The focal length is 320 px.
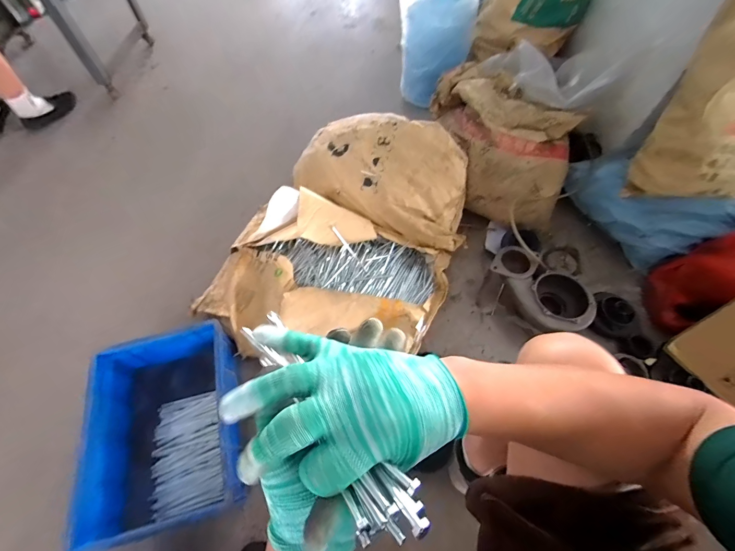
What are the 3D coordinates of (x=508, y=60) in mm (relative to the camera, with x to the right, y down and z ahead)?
(445, -681, 1014)

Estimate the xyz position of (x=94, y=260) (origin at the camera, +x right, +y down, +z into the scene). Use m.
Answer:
(-0.882, -0.048, 1.035)

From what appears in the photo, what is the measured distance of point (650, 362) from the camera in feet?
2.61

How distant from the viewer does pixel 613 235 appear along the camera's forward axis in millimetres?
966

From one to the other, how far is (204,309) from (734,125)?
1.33 metres

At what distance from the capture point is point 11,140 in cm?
134.0

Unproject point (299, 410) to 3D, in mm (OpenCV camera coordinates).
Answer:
(-43, 85, 202)

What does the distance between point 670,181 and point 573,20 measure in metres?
0.76

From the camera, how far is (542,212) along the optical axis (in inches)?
38.57

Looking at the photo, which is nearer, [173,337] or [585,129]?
[173,337]

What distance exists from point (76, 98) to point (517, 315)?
1986mm

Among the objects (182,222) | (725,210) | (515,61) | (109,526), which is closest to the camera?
(109,526)

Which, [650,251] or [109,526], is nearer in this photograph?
[109,526]

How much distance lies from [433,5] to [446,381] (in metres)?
1.32

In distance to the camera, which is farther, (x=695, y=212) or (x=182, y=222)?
(x=182, y=222)

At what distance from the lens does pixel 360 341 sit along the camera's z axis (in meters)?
0.28

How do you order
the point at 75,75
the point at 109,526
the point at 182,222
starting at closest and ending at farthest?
the point at 109,526 < the point at 182,222 < the point at 75,75

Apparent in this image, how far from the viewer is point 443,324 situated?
0.92 m

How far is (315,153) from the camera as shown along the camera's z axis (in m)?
1.02

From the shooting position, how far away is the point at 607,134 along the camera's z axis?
1.04m

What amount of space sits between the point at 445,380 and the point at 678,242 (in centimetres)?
102.9

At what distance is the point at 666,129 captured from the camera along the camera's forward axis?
80.3cm

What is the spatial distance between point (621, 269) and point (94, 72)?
6.856ft
